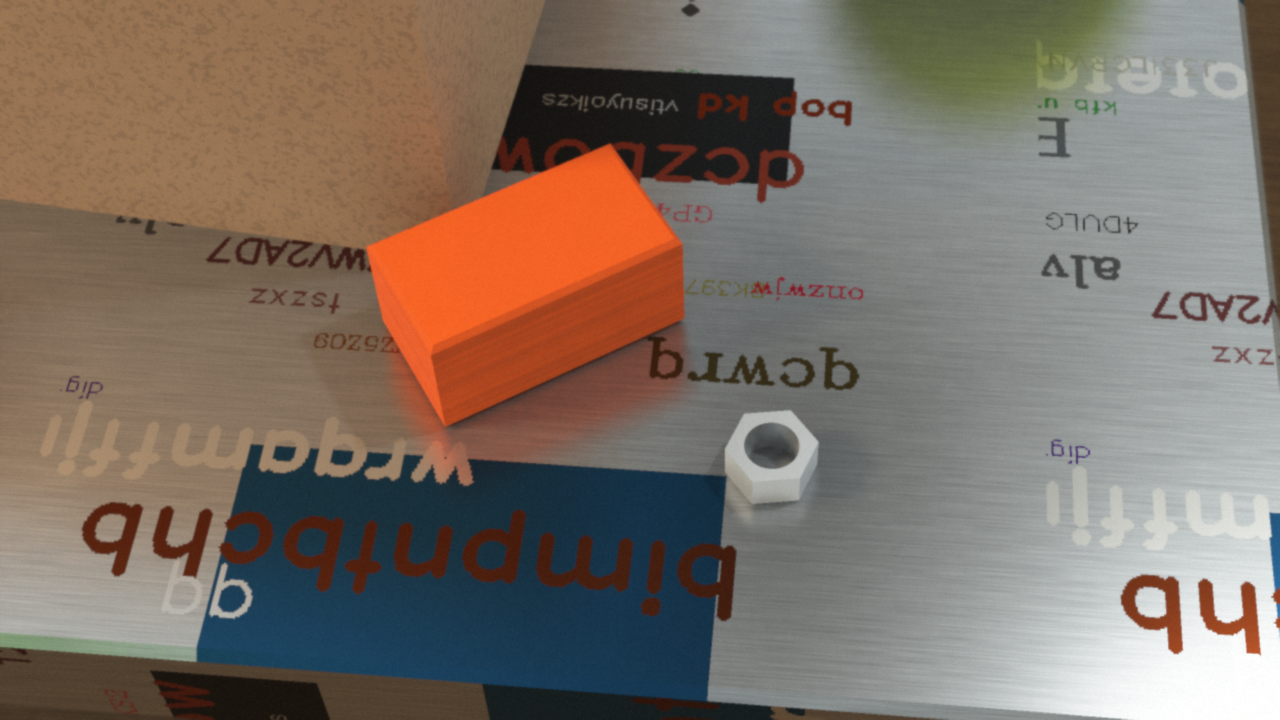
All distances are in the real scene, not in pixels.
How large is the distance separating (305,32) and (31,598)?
0.399ft

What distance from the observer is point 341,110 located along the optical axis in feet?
1.296

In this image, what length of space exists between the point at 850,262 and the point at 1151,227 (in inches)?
2.60

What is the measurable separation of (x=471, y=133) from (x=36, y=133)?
93 millimetres

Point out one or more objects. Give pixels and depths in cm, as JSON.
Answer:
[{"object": "block", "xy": [528, 282], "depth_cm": 39.0}]

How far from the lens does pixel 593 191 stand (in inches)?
15.87

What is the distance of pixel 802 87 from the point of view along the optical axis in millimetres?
455

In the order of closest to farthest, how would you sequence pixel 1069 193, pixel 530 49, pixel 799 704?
pixel 799 704
pixel 1069 193
pixel 530 49

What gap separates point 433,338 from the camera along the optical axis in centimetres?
38.3

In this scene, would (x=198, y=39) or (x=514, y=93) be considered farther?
(x=514, y=93)

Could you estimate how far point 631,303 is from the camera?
402mm

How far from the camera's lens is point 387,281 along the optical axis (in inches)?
15.46

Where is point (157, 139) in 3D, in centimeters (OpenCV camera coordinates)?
(-10.1, -4.6, 41.5)

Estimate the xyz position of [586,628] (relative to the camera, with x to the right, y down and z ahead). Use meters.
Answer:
(-0.010, 0.051, 0.375)

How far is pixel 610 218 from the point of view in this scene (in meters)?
0.399

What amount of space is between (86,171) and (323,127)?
0.207 ft

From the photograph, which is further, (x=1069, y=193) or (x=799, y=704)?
(x=1069, y=193)

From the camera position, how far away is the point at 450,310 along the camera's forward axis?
38.7cm
